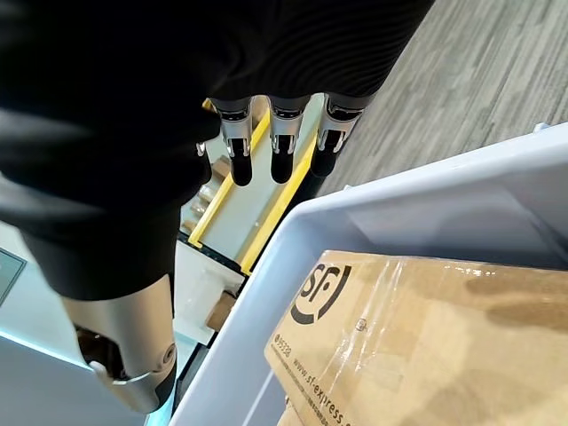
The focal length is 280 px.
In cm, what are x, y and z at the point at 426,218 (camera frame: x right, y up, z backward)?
(6.8, 0.4, -12.3)

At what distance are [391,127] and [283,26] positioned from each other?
1173mm

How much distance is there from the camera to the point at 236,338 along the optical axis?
266 mm

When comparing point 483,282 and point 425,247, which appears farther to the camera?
point 425,247

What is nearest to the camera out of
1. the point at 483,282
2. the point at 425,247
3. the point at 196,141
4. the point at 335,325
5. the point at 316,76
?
the point at 196,141

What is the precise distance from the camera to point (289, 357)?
190 mm

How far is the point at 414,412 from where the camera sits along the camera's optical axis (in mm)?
98

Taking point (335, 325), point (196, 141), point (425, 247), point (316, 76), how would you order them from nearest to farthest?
point (196, 141), point (316, 76), point (425, 247), point (335, 325)

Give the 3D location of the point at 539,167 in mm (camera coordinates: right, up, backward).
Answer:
(71, 16, -74)

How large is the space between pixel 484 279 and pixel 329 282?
104mm

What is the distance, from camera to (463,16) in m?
1.05

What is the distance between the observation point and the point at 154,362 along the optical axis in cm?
8.2

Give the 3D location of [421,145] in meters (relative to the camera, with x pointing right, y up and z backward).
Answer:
(0.452, 0.245, -0.847)

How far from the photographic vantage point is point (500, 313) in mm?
92

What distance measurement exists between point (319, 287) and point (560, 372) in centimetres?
14.2

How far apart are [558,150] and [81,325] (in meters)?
0.12

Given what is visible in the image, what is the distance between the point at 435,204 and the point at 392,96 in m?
1.35

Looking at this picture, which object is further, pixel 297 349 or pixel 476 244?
pixel 297 349

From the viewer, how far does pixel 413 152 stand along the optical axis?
86.3cm

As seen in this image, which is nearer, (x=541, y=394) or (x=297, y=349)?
(x=541, y=394)

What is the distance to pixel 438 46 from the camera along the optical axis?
3.614ft

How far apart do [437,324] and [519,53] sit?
0.92 m

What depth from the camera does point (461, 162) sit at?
0.09 m
